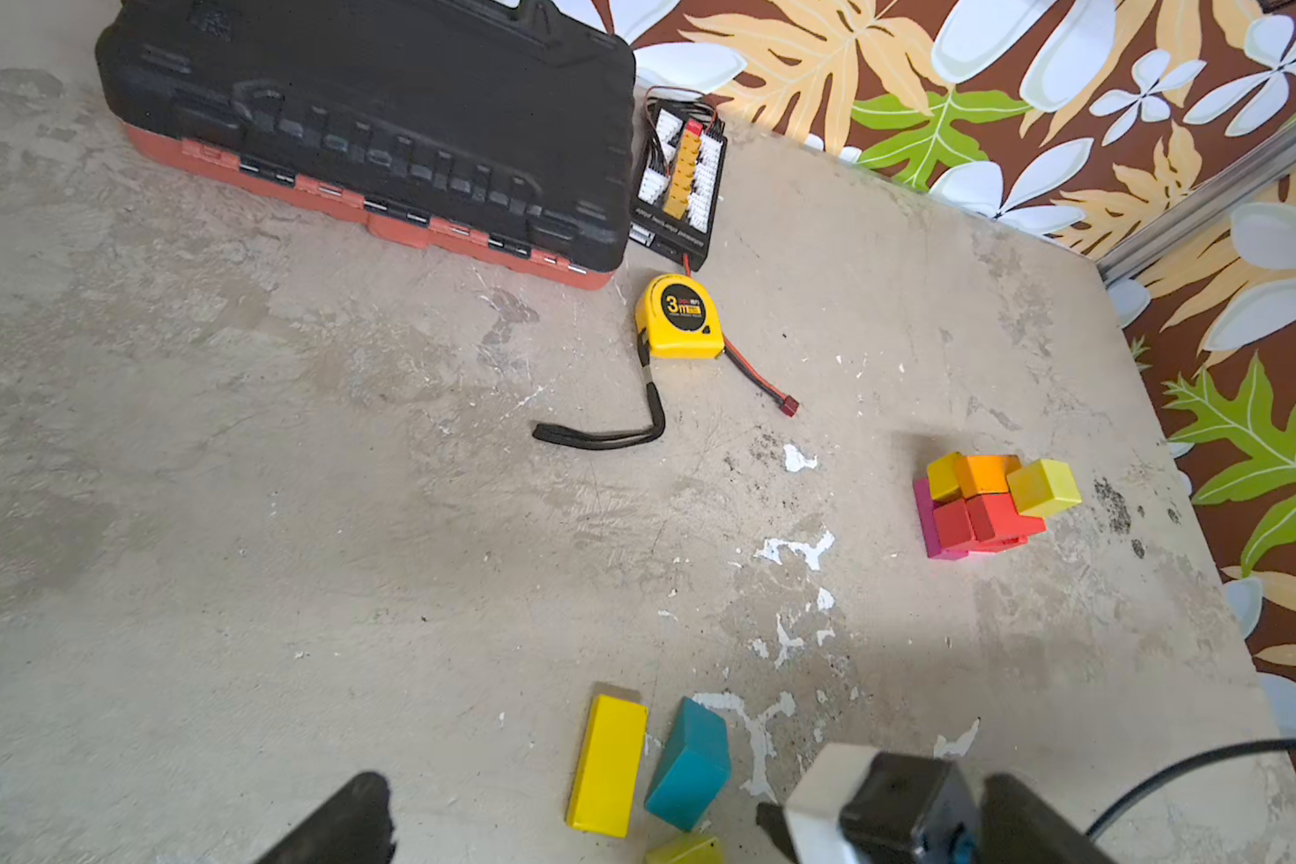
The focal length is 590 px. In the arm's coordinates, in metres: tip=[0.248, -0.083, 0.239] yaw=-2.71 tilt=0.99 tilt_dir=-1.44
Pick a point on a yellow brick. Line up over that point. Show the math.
Yellow brick: pixel (608, 770)
Spot straight below the gripper: (474, 802)
Gap right in the image ≈ 0.061 m
Gap up in the image ≈ 0.013 m
Image right, in the arm's axes = (cos(yaw), sin(yaw)) = (cos(-2.71), sin(-2.71)) = (-0.908, -0.418)
Image up, in the arm's axes = (-sin(yaw), cos(yaw)) = (0.418, -0.908)
Move = gap right · image right + gap up · image up = 0.061 · (-0.908, -0.418) + 0.013 · (0.418, -0.908) = (-0.050, -0.037) m
New position = tip + move = (0.248, -0.083) + (-0.050, -0.037) = (0.198, -0.120) m
Length of the move = √((-0.050)² + (-0.037)²) = 0.062 m
Lined up already (within 0.02 m)? 0.062 ≥ 0.02, so no
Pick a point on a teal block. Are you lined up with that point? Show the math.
Teal block: pixel (690, 777)
Spot straight below the gripper: (474, 802)
Gap right in the image ≈ 0.102 m
Gap up in the image ≈ 0.009 m
Image right, in the arm's axes = (cos(yaw), sin(yaw)) = (cos(-2.71), sin(-2.71)) = (-0.908, -0.418)
Image up, in the arm's axes = (-sin(yaw), cos(yaw)) = (0.418, -0.908)
Move = gap right · image right + gap up · image up = 0.102 · (-0.908, -0.418) + 0.009 · (0.418, -0.908) = (-0.089, -0.051) m
New position = tip + move = (0.248, -0.083) + (-0.089, -0.051) = (0.159, -0.134) m
Length of the move = √((-0.089)² + (-0.051)²) = 0.103 m
Lined up (within 0.02 m)? 0.103 ≥ 0.02, so no
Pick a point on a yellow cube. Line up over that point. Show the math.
Yellow cube: pixel (1042, 487)
Spot straight below the gripper: (474, 802)
Gap right in the image ≈ 0.345 m
Gap up in the image ≈ 0.180 m
Image right, in the arm's axes = (cos(yaw), sin(yaw)) = (cos(-2.71), sin(-2.71)) = (-0.908, -0.418)
Image up, in the arm's axes = (-sin(yaw), cos(yaw)) = (0.418, -0.908)
Move = gap right · image right + gap up · image up = 0.345 · (-0.908, -0.418) + 0.180 · (0.418, -0.908) = (-0.238, -0.308) m
New position = tip + move = (0.248, -0.083) + (-0.238, -0.308) = (0.010, -0.391) m
Length of the move = √((-0.238)² + (-0.308)²) = 0.389 m
Lined up already (within 0.02 m)? 0.389 ≥ 0.02, so no
